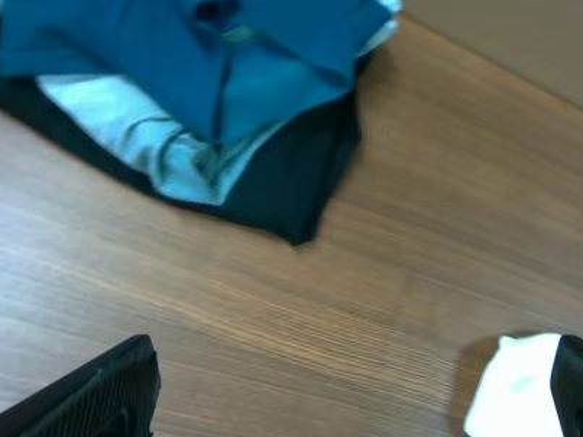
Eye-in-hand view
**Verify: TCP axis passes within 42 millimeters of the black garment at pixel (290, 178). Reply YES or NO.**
NO.

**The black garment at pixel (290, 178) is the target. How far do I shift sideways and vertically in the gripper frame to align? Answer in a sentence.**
It's 55 millimeters left and 81 millimeters down.

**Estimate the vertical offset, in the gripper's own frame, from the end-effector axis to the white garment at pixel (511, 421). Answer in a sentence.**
Shift 269 millimeters down.

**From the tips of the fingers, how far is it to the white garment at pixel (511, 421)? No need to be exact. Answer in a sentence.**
I estimate 355 millimeters.

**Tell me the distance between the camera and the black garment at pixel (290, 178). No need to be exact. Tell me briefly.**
Roughly 369 millimeters from the viewpoint.

